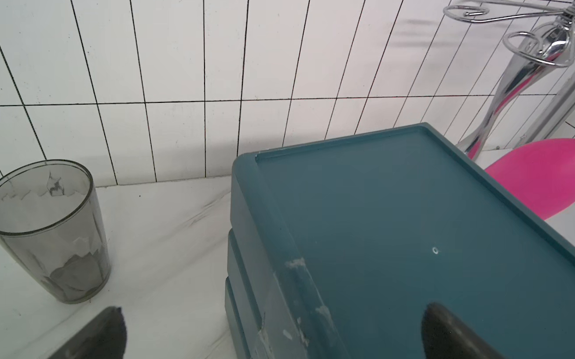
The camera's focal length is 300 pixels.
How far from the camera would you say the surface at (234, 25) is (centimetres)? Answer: 34.3 centimetres
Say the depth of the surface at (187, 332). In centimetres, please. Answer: 32.7 centimetres
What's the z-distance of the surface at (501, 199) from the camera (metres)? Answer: 0.224 metres
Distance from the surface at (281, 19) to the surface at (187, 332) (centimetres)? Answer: 35.8 centimetres
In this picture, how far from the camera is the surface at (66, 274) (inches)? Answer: 11.0 inches
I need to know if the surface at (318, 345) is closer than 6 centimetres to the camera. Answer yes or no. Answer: No
